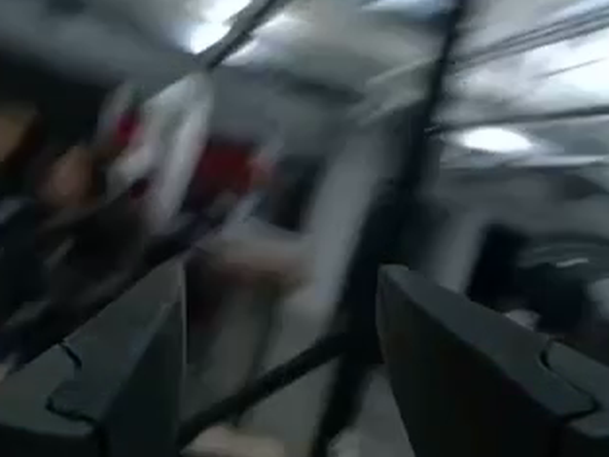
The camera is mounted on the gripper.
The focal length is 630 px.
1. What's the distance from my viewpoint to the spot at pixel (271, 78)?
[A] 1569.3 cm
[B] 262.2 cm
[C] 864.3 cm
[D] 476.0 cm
D
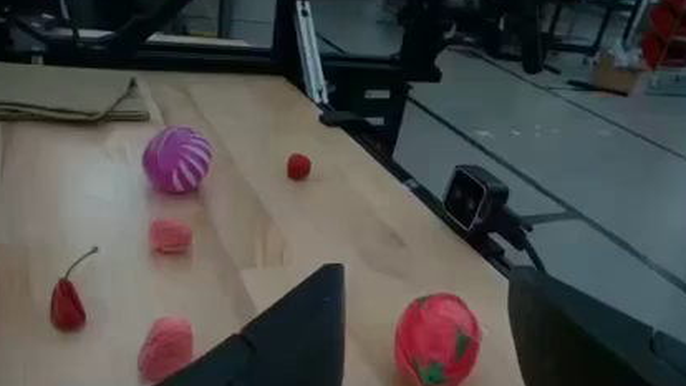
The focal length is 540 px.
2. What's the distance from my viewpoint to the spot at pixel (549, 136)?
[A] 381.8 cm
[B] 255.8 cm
A
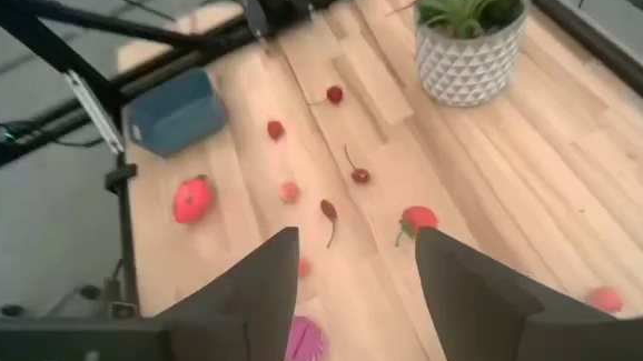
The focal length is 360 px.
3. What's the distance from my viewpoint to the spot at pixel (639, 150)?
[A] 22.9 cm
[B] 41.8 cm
B
